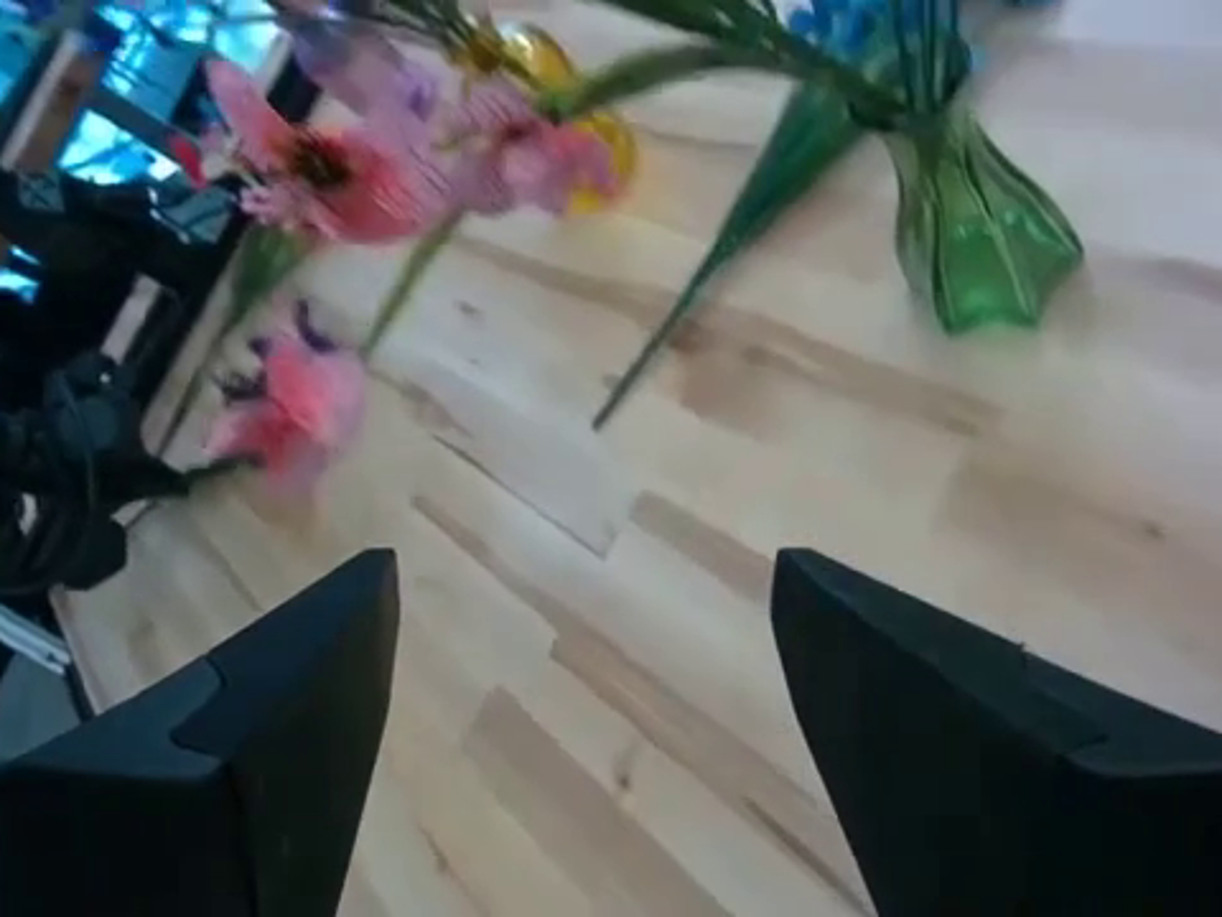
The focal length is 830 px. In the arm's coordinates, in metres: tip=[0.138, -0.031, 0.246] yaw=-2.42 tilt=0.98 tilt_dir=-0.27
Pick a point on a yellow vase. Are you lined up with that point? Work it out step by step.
Yellow vase: at (535, 52)
Spot straight below the gripper: (1019, 726)
Gap right in the picture: about -0.136 m
Gap up in the picture: about 0.338 m
Picture right, in the arm's axes = (cos(yaw), sin(yaw)) = (cos(-2.42), sin(-2.42)) = (-0.751, -0.661)
Picture up, in the arm's axes = (-sin(yaw), cos(yaw)) = (0.661, -0.751)
Move = gap right * picture right + gap up * picture up = -0.136 * (-0.751, -0.661) + 0.338 * (0.661, -0.751) = (0.326, -0.164) m
Target = tip + move = (0.138, -0.031) + (0.326, -0.164) = (0.464, -0.195) m
Length of the move = sqrt(0.326^2 + (-0.164)^2) = 0.365 m
Lined up (within 0.02 m)? 0.365 >= 0.02, so no
